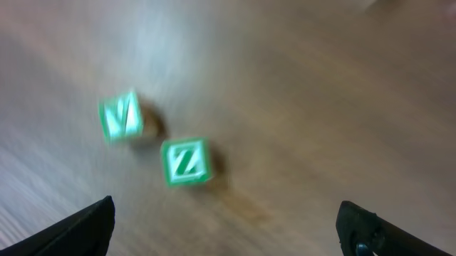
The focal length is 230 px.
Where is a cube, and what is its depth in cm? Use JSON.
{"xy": [186, 159], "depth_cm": 15.3}
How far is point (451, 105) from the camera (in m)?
0.173
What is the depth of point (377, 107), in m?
0.176
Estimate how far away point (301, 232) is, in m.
0.171
